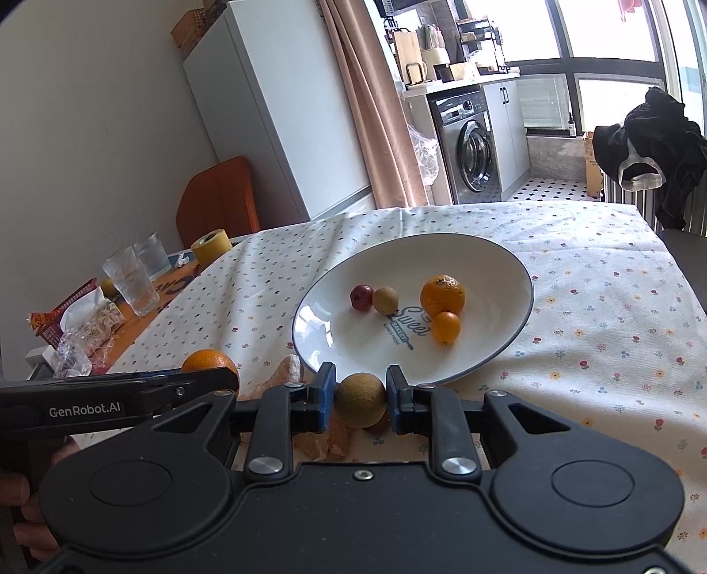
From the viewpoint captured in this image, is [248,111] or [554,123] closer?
[248,111]

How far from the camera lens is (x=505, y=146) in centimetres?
203.3

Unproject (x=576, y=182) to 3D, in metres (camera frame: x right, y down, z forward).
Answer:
(1.741, -0.896, 2.175)

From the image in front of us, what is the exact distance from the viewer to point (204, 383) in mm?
146

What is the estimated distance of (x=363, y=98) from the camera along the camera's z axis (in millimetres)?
1123

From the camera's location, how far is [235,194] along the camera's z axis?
1136 mm

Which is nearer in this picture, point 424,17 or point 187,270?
point 187,270

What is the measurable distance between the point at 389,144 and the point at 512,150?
143.9cm

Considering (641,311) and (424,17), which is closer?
(641,311)

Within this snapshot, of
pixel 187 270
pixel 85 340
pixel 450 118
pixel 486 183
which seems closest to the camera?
pixel 85 340

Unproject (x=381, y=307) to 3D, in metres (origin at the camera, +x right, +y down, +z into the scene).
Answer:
(0.017, 0.015, 0.311)

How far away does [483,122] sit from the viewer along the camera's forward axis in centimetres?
176.7

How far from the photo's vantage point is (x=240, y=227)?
113.8 cm

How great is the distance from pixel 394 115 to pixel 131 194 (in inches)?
45.75

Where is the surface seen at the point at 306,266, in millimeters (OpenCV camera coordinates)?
(-82, -36, 470)

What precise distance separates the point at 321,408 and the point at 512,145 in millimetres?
2594

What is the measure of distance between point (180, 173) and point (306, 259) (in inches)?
45.42

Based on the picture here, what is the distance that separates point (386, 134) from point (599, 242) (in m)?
1.07

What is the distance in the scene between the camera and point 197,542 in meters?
0.04

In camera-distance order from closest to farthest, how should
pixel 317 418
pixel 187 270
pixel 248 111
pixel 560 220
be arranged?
pixel 317 418 < pixel 560 220 < pixel 187 270 < pixel 248 111

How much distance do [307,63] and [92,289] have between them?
3.305 ft

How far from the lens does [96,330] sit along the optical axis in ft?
1.56

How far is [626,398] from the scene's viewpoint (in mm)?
163
